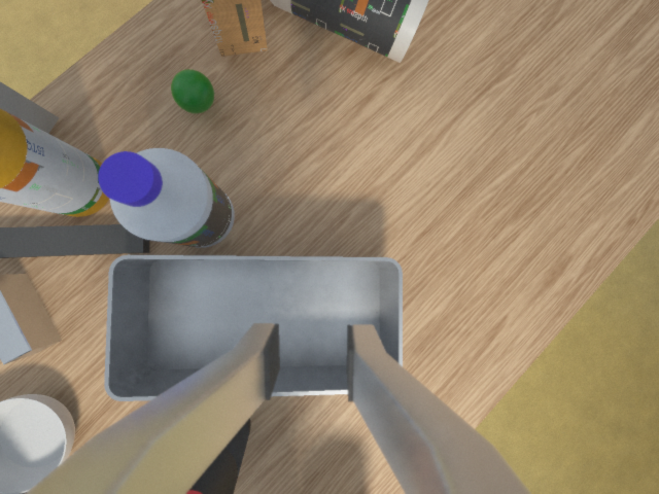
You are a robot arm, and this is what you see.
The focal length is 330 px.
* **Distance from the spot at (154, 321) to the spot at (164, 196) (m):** 0.173
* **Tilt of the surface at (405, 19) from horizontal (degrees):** 34
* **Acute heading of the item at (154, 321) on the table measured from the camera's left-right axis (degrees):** 0
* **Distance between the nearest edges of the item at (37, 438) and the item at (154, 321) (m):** 0.069
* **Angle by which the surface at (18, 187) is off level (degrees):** 90
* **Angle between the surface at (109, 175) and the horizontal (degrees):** 0
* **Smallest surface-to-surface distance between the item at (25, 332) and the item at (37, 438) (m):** 0.031
